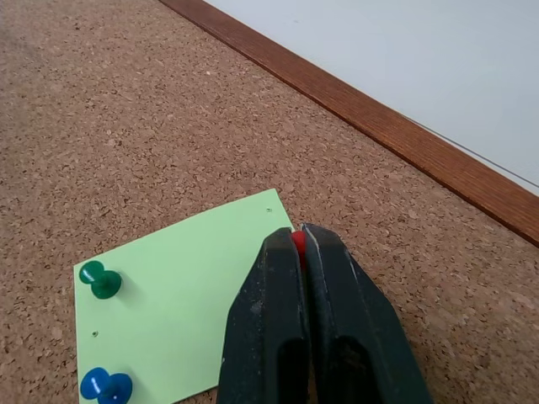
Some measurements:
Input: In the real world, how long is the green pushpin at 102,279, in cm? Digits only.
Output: 1.3
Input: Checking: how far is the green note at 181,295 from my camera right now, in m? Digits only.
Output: 0.099
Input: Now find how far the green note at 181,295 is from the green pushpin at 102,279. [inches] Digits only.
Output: 0.9
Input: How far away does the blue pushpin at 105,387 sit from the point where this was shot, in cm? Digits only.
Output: 8.1
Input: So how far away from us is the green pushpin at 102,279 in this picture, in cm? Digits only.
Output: 9.6
